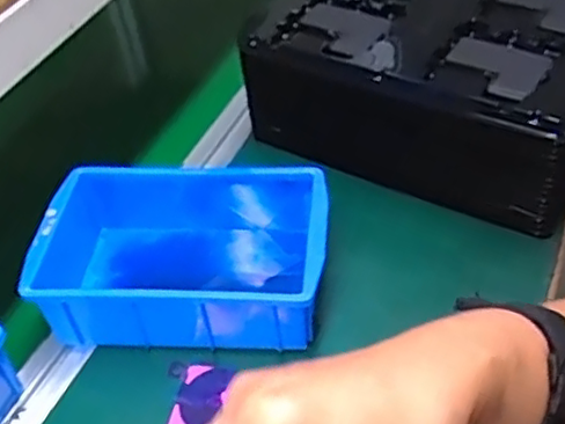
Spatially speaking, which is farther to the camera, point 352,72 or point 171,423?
point 352,72

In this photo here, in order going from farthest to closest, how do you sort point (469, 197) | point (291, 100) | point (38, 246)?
1. point (291, 100)
2. point (469, 197)
3. point (38, 246)

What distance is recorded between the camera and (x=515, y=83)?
21.68 inches

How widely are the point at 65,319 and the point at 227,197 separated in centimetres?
15.4

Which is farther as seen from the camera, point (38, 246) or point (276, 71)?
point (276, 71)

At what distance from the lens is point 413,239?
592mm

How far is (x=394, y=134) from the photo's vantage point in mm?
575

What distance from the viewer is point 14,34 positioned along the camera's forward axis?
470 mm

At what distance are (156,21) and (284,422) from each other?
0.90m

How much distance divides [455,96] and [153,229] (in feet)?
0.84

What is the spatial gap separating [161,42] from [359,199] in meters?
0.56

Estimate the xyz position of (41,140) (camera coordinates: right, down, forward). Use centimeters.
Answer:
(-34.0, -9.9, 106.7)

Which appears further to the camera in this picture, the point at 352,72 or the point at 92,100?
the point at 92,100

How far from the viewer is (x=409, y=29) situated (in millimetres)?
618

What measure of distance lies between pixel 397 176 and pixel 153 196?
0.20 metres

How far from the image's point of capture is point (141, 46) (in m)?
1.12

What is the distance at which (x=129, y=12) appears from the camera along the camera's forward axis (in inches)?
42.48

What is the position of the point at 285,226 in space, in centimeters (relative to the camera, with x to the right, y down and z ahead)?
(0.2, 1.2, 57.6)

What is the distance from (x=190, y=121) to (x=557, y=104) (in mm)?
723

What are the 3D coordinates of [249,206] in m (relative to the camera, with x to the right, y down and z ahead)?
(-0.026, -0.004, 0.579)

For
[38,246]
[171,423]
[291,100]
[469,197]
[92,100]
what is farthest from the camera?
[92,100]

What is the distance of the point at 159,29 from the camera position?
105.9 centimetres

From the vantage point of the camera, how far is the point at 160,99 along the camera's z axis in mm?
1152
